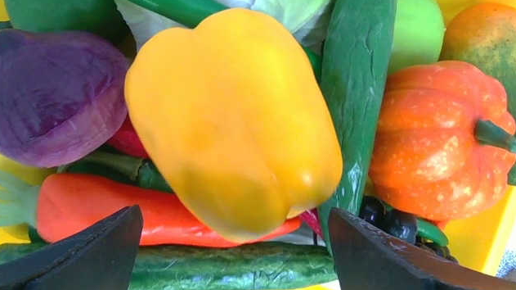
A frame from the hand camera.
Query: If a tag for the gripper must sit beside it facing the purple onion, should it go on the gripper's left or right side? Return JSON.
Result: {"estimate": "left"}
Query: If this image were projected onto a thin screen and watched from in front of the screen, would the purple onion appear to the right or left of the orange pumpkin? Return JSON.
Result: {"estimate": "left"}
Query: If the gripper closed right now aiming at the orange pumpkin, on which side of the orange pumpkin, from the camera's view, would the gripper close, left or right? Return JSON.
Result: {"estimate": "left"}
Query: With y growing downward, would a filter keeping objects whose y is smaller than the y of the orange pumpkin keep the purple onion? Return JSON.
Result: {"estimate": "yes"}
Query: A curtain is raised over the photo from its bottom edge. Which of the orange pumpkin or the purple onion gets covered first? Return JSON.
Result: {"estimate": "the orange pumpkin"}
